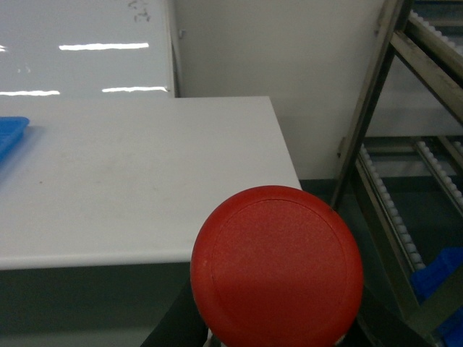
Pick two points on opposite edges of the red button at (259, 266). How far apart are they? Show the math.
Actual span ≈ 3.7 cm
Endpoints: (191, 266), (361, 266)
Apparent span = 361 - 191 = 170 px
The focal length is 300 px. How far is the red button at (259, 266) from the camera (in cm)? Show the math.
Depth = focal length · actual span / apparent span = 300 · 3.7 / 170 = 6.5 cm
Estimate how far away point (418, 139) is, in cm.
129.8
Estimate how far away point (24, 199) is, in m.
0.479
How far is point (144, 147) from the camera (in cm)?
59.2
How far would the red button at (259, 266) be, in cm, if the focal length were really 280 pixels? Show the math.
Depth = focal length · actual span / apparent span = 280 · 3.7 / 170 = 6.1 cm
